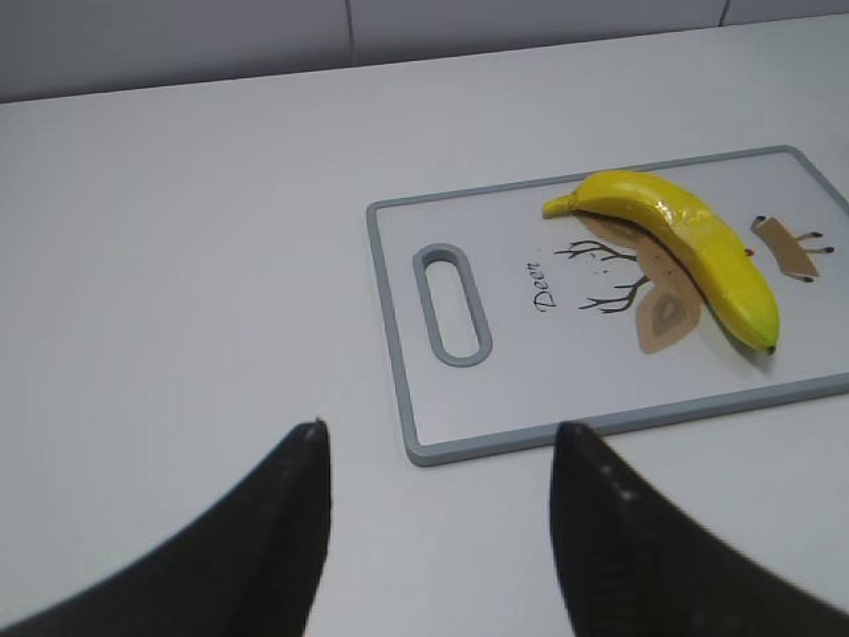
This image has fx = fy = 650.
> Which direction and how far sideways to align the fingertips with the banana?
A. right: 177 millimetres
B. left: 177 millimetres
A.
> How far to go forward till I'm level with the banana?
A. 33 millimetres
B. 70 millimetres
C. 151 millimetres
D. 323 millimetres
D.
